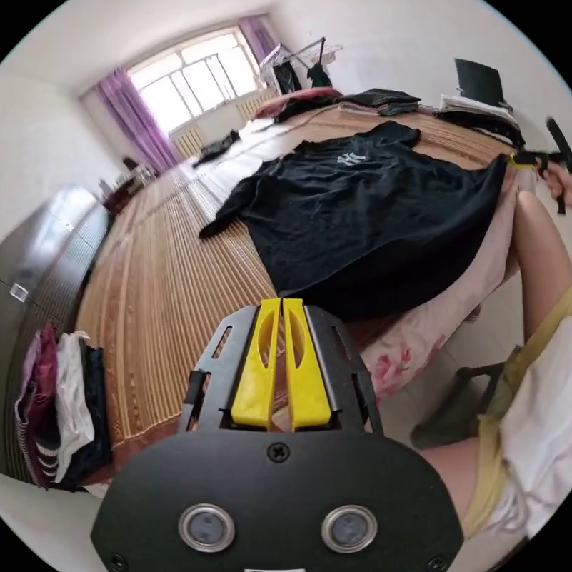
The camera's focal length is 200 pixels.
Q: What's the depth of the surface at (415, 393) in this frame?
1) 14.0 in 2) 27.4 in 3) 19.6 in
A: 2
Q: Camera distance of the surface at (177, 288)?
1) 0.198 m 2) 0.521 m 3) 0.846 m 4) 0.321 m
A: 2
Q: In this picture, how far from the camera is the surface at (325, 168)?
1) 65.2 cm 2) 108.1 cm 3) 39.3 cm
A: 1
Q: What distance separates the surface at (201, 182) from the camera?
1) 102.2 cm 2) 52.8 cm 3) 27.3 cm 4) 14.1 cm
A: 1
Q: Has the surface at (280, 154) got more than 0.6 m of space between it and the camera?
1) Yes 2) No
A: 1
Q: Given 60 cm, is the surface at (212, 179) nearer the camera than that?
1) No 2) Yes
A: 1
